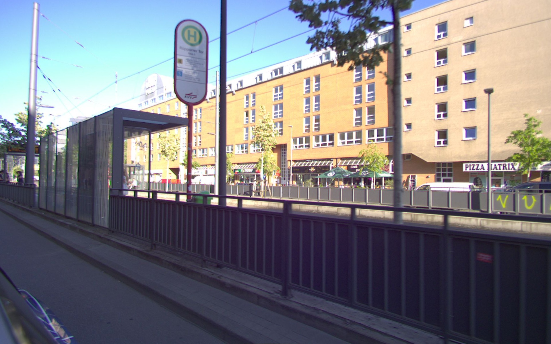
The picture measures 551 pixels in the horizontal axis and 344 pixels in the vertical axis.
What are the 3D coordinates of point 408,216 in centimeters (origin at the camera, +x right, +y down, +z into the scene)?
(498, 162, 1038)

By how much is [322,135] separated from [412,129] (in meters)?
11.8

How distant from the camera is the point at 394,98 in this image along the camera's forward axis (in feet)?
9.34

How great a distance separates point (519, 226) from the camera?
836 cm

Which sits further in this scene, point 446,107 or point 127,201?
point 446,107

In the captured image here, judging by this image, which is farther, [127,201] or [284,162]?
[284,162]

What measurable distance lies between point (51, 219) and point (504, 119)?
3319cm

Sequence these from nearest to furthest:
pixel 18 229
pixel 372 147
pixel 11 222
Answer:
1. pixel 18 229
2. pixel 11 222
3. pixel 372 147

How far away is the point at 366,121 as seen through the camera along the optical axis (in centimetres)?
3527

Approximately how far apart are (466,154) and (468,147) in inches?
25.0

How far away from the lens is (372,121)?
3664 centimetres

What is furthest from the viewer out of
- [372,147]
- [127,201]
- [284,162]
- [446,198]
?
[284,162]

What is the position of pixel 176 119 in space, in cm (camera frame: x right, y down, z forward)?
(-243, -128, 732)

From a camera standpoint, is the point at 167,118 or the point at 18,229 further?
the point at 18,229

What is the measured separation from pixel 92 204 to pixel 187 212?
6.45 m

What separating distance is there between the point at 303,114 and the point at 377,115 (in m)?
11.0

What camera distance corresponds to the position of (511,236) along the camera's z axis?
7869mm

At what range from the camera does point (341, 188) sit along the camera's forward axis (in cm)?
1503

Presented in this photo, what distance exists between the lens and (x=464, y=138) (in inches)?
1102

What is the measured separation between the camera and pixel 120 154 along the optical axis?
6.25 metres

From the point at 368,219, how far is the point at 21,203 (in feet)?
48.1

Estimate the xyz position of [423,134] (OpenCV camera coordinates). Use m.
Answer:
(16.05, -3.75, 30.23)

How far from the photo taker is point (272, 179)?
4648cm
